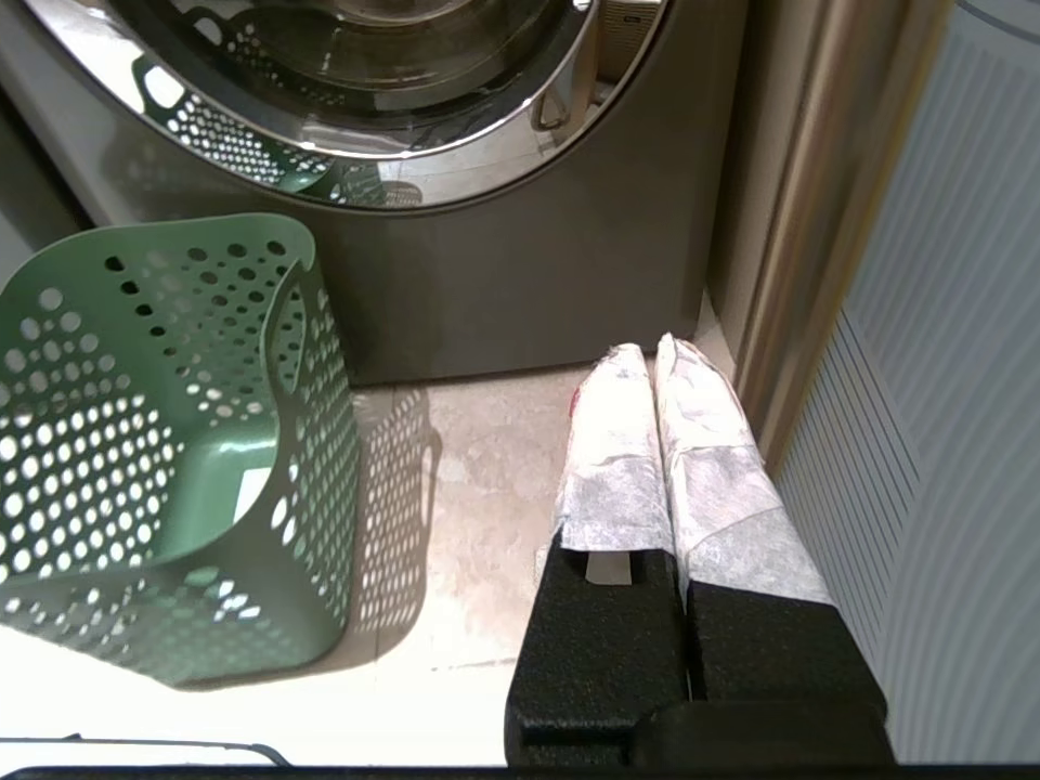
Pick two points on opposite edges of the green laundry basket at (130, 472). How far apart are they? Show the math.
Actual span ≈ 41.9 cm
Edge pixels: (130, 226), (130, 668)
Span in pixels = 668 − 226 = 442 px
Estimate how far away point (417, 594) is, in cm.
78.0
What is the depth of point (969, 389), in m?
0.327
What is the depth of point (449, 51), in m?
0.631
